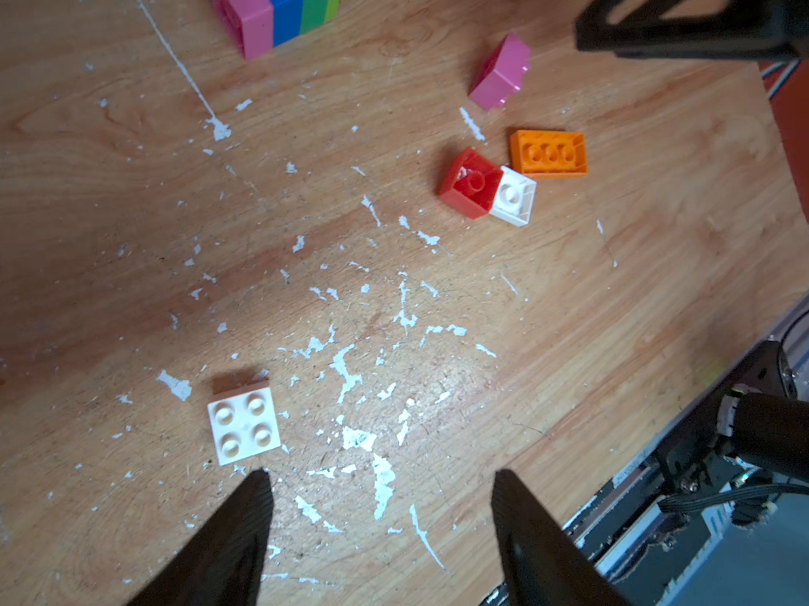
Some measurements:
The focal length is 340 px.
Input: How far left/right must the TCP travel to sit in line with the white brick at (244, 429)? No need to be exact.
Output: Left: 0.07 metres.
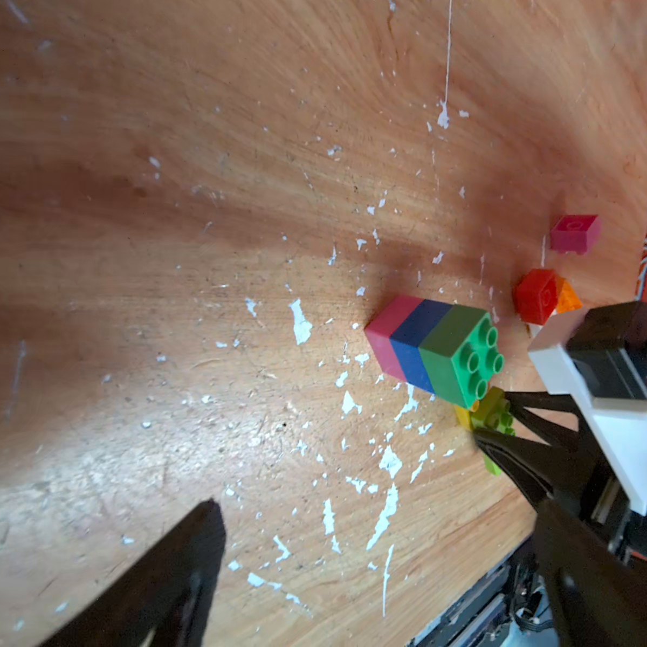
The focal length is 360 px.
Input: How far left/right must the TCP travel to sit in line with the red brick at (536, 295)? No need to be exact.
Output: Right: 0.13 metres.
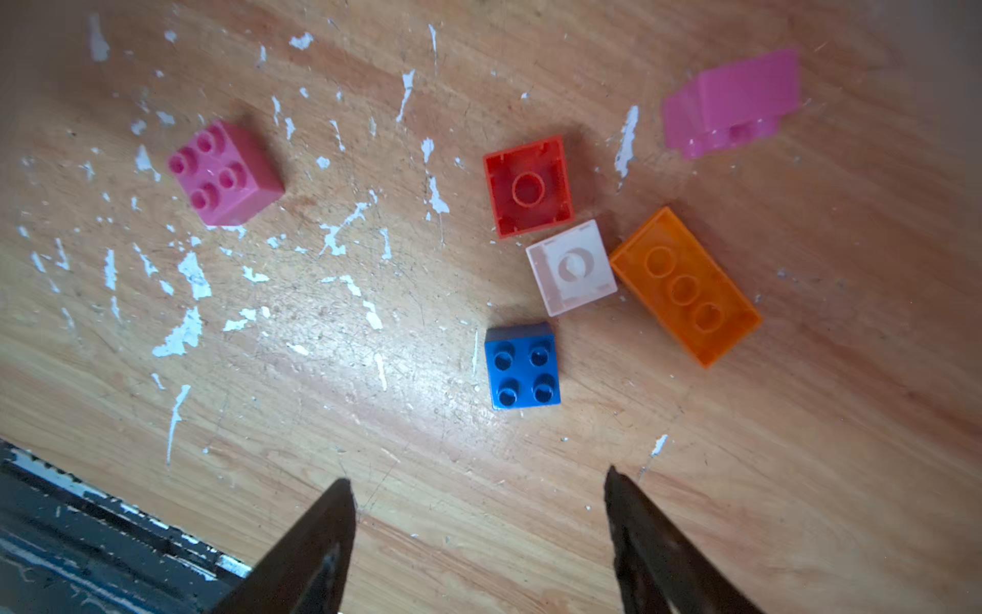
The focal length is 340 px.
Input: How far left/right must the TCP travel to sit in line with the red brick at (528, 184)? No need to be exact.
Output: Right: 0.02 metres.
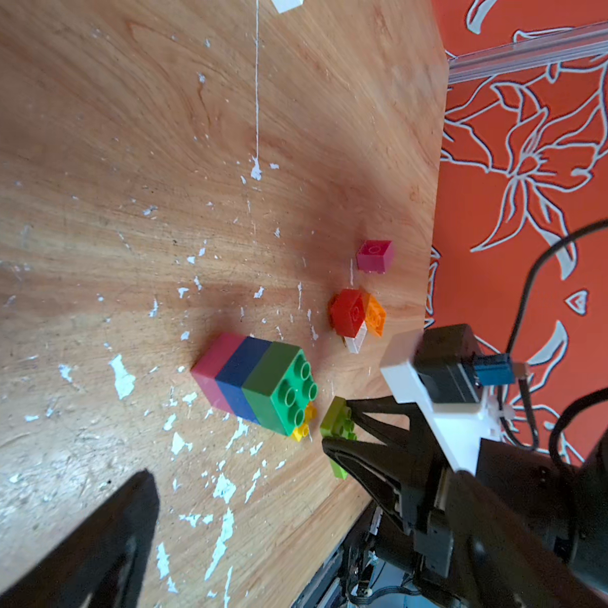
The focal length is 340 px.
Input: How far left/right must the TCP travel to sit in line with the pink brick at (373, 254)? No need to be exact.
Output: Right: 0.08 metres.
